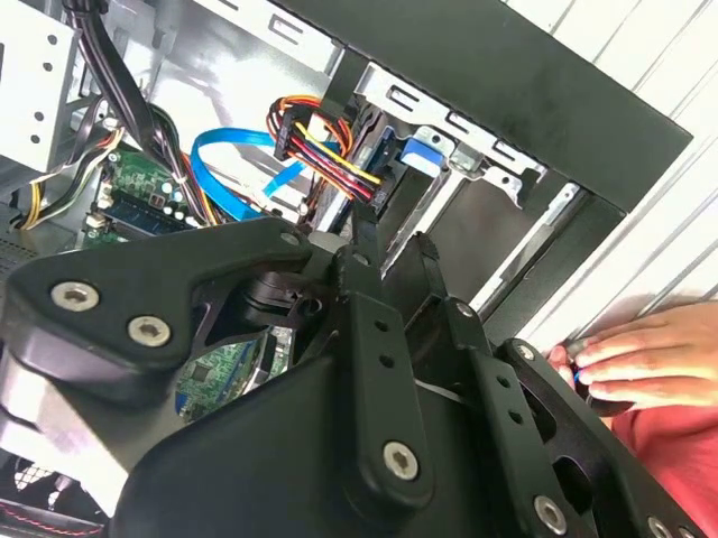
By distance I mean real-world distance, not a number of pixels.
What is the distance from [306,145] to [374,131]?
0.105 feet

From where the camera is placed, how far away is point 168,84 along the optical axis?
12.64 inches

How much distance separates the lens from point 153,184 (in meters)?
0.341

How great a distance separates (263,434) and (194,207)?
0.256m

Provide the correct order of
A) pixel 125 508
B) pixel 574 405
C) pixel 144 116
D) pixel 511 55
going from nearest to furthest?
pixel 125 508
pixel 574 405
pixel 511 55
pixel 144 116

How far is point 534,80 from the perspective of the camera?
6.15 inches

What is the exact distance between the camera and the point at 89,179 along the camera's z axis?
34.6cm

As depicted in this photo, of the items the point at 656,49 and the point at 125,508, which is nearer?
the point at 125,508

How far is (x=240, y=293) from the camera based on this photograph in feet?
0.337

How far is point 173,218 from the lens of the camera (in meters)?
0.345

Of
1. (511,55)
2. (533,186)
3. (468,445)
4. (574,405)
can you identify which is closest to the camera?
(468,445)

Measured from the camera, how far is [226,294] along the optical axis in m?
0.093

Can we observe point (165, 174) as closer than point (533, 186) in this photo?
No

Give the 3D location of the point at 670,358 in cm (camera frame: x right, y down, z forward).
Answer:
(26.4, 7.7, 37.1)

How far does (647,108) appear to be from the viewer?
0.530 feet

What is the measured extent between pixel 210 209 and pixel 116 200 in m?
0.099

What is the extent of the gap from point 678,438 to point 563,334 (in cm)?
30.2

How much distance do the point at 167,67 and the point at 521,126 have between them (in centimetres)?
26.3

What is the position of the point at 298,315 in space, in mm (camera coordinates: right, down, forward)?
(-14, 12, 110)

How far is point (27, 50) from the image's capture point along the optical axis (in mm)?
161

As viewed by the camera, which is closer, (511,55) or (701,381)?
(511,55)

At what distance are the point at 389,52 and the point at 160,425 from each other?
0.136 m

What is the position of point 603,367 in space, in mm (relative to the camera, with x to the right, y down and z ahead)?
(224, 91, 403)
